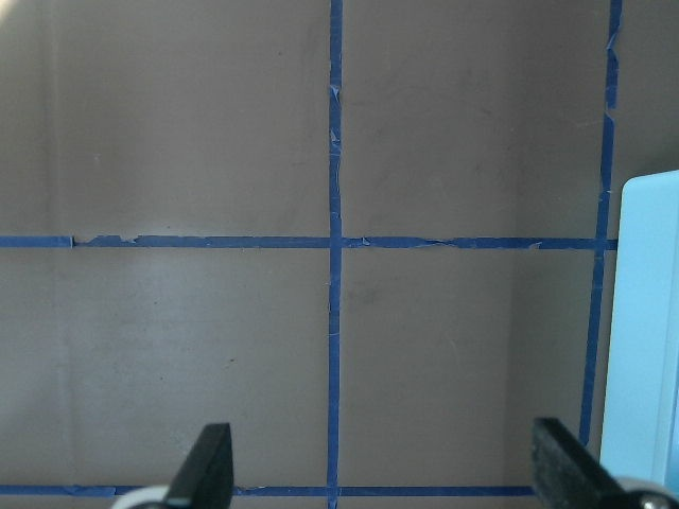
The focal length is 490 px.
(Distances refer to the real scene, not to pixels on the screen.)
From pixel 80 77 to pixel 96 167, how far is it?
0.076 m

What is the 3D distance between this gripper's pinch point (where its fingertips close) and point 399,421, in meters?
0.319

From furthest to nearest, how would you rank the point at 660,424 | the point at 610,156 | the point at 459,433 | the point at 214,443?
the point at 459,433 → the point at 610,156 → the point at 660,424 → the point at 214,443

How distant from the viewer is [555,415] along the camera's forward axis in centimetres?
46.1

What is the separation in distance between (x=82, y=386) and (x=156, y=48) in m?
0.312

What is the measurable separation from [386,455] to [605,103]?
0.374m

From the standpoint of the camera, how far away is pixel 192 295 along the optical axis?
0.443m

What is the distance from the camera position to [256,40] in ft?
1.361

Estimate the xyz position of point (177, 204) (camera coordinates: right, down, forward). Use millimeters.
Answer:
(-148, -41, 432)

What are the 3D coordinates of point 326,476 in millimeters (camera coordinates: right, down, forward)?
(-19, 215, 466)

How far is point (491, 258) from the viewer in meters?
0.441

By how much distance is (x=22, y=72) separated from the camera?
417mm

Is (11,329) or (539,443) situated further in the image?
(11,329)

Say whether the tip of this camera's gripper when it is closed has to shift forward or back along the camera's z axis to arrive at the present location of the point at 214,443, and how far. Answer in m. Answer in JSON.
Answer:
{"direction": "back", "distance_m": 0.029}

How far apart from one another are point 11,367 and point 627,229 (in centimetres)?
56.8

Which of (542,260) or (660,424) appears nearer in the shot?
(660,424)

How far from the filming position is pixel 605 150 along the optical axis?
1.409 feet

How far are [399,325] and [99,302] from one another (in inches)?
10.74

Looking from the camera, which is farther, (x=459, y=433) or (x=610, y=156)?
(x=459, y=433)

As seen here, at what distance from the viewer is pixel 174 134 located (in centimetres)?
42.4

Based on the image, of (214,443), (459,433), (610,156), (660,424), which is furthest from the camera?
(459,433)

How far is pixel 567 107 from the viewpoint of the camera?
42.4 cm

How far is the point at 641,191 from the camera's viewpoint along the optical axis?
40.5 cm

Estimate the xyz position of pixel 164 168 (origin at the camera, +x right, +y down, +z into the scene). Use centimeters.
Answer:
(-15.8, -7.3, 42.8)

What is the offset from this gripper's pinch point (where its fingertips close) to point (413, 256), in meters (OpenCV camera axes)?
(0.050, -0.056, 0.281)

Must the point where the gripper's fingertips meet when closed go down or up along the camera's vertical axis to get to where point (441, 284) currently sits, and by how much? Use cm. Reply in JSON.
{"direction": "up", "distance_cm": 3.0}

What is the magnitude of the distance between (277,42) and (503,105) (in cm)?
20.1
